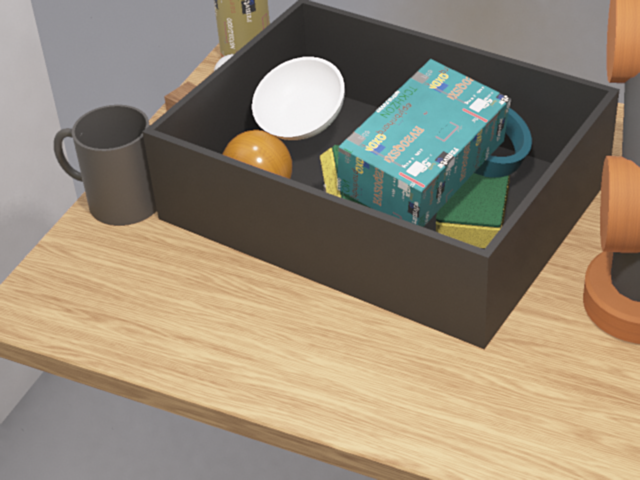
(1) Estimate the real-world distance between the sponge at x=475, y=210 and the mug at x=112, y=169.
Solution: about 1.3 feet
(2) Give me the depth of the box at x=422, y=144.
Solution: about 4.1 feet
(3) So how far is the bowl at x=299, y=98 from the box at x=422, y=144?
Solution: about 0.8 feet
